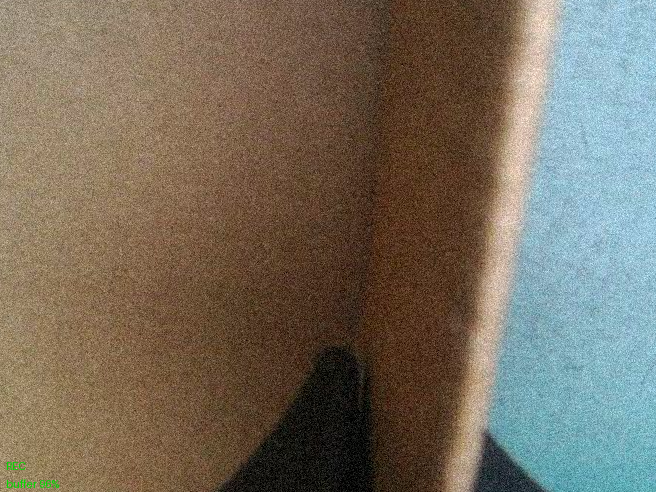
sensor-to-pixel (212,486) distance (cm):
20.8
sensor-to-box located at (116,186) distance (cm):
19.9
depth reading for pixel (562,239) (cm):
20.7
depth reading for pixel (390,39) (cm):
19.1
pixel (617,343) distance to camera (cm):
21.1
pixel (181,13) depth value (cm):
19.3
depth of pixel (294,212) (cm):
20.0
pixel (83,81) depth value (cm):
19.6
